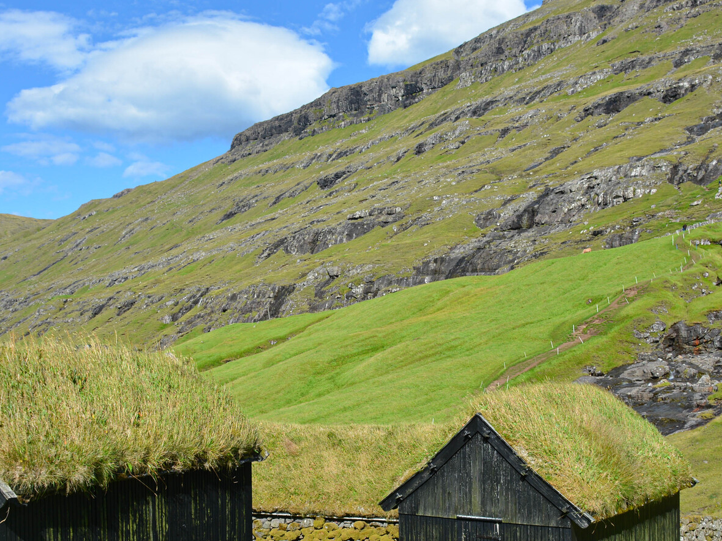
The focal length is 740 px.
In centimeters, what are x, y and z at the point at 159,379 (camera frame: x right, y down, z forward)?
(-656, 358, 2425)

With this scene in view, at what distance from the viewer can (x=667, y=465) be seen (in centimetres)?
2804

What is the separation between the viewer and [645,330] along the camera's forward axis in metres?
71.2

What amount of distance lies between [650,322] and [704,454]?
2967 centimetres

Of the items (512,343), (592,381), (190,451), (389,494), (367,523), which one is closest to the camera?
(190,451)

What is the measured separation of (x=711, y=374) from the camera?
61.3 meters

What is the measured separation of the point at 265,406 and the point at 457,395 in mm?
22021

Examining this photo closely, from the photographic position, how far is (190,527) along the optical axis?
75.8 ft

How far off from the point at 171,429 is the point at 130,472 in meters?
1.81

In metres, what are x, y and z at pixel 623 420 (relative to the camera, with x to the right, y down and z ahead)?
(10.67, 6.13, 29.40)

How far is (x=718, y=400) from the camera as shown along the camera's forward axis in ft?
181

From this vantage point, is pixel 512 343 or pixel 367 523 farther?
pixel 512 343

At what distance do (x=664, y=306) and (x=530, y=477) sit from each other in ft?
188

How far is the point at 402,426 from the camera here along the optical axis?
39.3 m

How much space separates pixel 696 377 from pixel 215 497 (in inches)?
1954

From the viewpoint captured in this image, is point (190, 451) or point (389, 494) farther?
point (389, 494)

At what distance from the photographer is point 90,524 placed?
20.1 meters

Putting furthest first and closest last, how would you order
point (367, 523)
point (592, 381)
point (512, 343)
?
point (512, 343), point (592, 381), point (367, 523)

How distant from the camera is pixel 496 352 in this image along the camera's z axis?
75251 mm

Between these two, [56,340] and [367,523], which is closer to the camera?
[56,340]

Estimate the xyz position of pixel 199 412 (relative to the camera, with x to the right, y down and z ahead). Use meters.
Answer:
(-5.20, 4.64, 23.95)

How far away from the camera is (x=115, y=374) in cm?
2303

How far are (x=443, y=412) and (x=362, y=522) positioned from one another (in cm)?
2680
